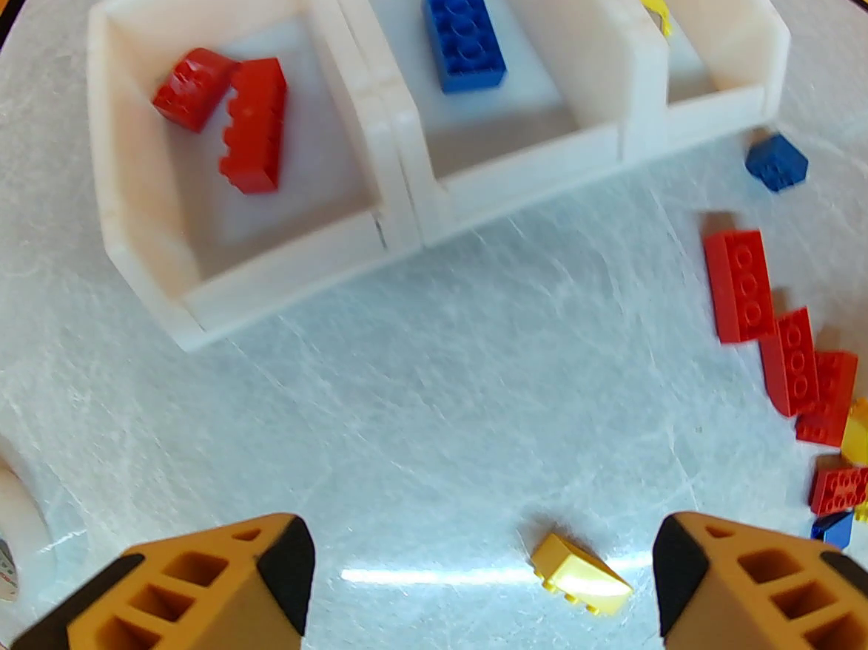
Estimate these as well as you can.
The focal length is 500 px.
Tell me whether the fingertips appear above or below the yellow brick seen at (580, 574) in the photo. above
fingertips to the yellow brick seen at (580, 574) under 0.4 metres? yes
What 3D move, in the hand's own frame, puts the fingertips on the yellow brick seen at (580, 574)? right by 0.061 metres, down by 0.136 metres, forward by 0.059 metres
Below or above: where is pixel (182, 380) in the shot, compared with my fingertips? above
